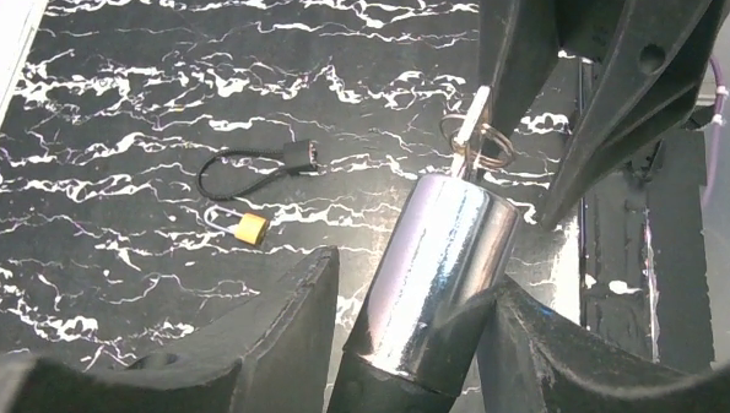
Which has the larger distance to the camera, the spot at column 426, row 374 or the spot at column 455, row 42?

The spot at column 455, row 42, I'd say.

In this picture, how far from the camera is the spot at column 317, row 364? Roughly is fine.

12 centimeters or so.

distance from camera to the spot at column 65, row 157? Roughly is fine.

Around 67 centimeters.

